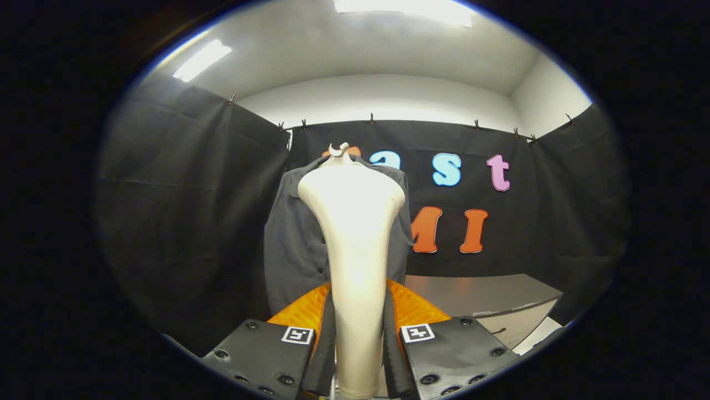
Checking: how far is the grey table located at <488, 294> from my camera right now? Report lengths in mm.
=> approximately 400 mm
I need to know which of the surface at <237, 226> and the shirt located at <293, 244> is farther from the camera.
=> the surface at <237, 226>
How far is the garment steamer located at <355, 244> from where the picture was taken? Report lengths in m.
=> approximately 0.115 m
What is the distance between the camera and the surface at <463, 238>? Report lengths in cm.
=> approximately 102.5 cm
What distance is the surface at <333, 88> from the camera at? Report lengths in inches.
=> approximately 66.7 in
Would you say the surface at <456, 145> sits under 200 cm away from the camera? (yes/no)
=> yes
